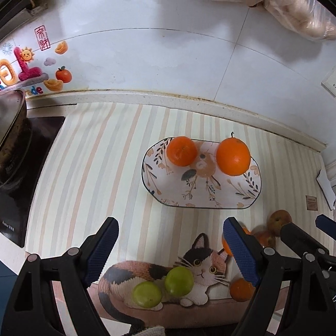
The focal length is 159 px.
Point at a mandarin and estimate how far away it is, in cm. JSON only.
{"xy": [182, 151], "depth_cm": 31.4}
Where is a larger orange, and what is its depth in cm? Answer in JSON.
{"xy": [233, 156], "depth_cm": 30.1}
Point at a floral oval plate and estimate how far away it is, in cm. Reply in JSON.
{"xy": [221, 196], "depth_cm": 33.8}
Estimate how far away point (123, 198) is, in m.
0.327
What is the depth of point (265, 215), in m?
0.337
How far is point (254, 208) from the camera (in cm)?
34.2
